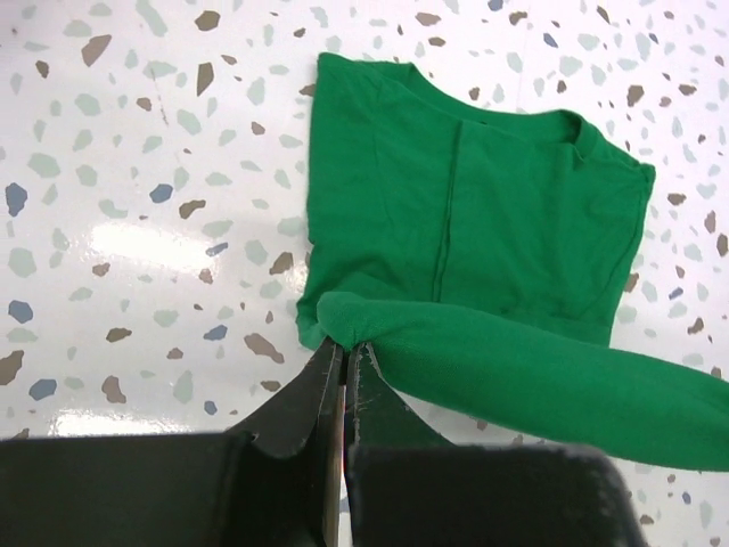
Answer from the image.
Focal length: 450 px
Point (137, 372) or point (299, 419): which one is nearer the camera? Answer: Point (299, 419), it seems.
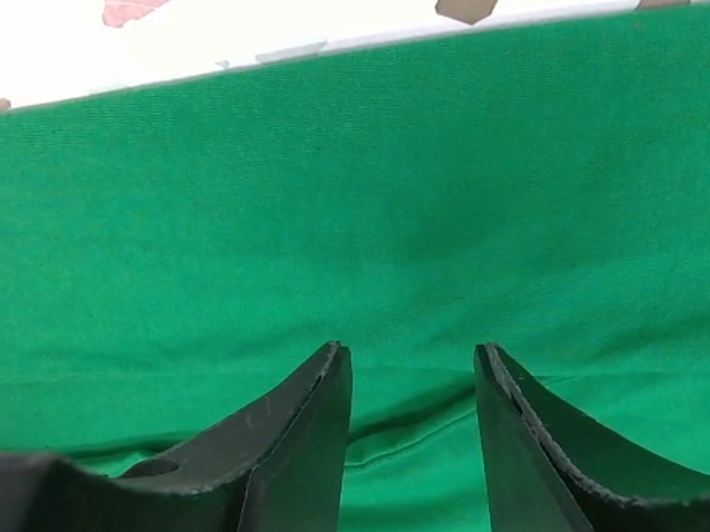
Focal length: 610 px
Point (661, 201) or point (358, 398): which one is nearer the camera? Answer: Point (661, 201), it seems.
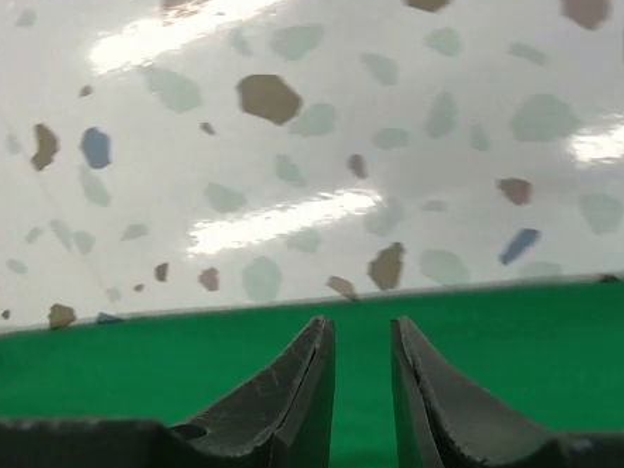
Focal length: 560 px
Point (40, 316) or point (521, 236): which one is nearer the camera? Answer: Point (521, 236), it seems.
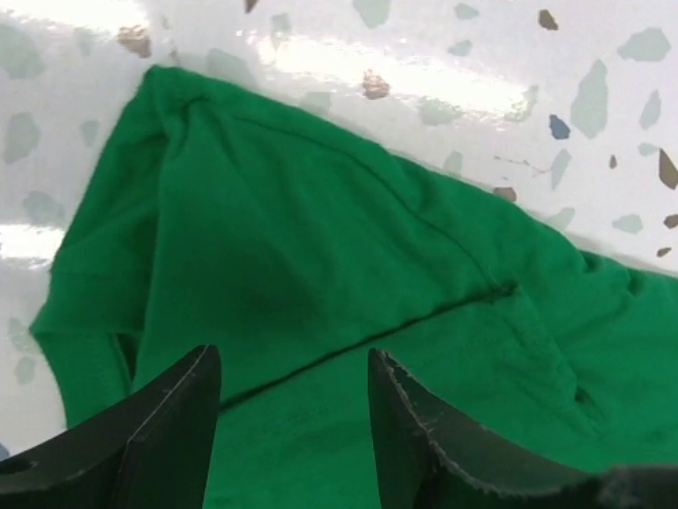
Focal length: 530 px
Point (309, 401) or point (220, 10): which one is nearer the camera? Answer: Point (220, 10), it seems.
